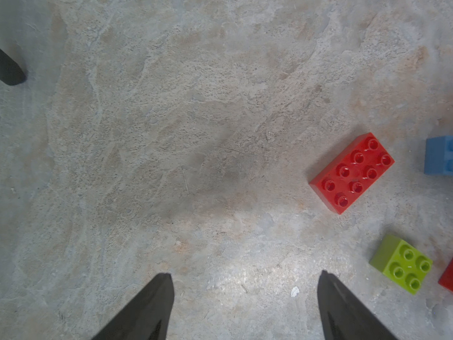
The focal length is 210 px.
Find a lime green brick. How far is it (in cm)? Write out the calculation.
Location: (401, 262)
Opposite edges: (390, 278), (412, 247)
Span in pixels = √((412 − 390)² + (278 − 247)²) = 38 px
True span ≈ 3.0 cm
Depth = focal length × true span / span in pixels = 210 × 3.0 / 38 = 16.6 cm
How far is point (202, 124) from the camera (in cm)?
18.8
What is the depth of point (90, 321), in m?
0.181
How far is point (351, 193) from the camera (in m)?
0.172
